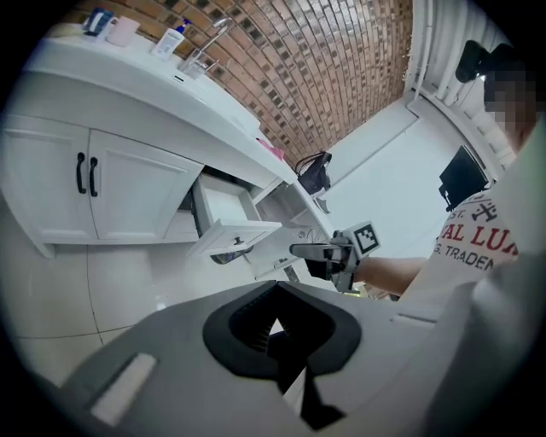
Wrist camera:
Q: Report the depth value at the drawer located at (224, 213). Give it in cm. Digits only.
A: 48.8
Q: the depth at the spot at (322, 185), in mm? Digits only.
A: 1073
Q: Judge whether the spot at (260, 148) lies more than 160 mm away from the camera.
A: yes
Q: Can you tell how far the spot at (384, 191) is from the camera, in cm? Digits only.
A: 115.6
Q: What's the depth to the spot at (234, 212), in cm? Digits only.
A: 53.1
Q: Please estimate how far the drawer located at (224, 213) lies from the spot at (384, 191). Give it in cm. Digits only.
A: 157.2
